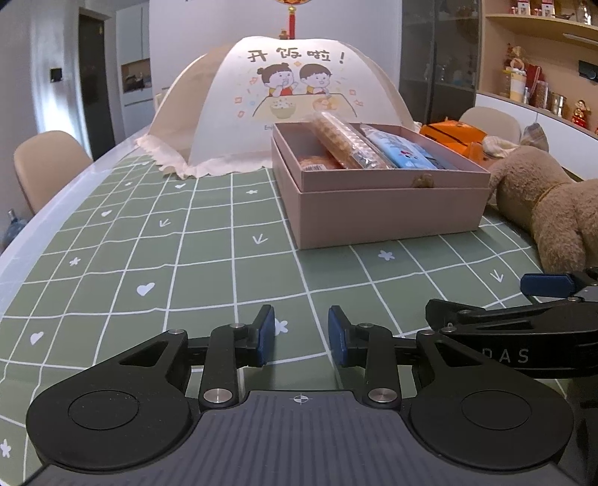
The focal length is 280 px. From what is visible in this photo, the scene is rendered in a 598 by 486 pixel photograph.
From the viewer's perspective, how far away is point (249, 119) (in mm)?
395

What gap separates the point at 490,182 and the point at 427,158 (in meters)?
0.086

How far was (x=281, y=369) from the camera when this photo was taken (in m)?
0.140

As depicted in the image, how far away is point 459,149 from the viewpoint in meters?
0.369

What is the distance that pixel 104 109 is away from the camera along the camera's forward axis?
2644mm

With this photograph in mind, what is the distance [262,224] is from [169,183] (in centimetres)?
18.9

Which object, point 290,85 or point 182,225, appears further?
point 290,85

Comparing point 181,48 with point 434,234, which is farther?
point 181,48

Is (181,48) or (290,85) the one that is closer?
(290,85)

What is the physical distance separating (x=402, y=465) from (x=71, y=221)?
1.331 feet

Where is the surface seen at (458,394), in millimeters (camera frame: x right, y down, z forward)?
(39, 37, 55)

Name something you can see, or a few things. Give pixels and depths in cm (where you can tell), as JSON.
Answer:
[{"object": "brown plush dog", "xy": [549, 202]}, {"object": "blue snack packet", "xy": [406, 151], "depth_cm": 26.8}, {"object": "orange packet", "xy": [318, 163], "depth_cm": 28.8}, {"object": "pink open box", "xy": [389, 209], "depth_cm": 22.0}, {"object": "domed mesh food cover", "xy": [288, 108]}]

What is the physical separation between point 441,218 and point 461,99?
1.507 metres

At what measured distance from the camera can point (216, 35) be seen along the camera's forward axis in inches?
55.18

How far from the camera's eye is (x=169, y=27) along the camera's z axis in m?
1.274

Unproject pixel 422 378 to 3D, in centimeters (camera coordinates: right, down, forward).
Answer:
(3.9, 4.2, 7.6)

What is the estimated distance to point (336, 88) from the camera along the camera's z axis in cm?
41.2

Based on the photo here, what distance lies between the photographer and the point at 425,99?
1.544 m
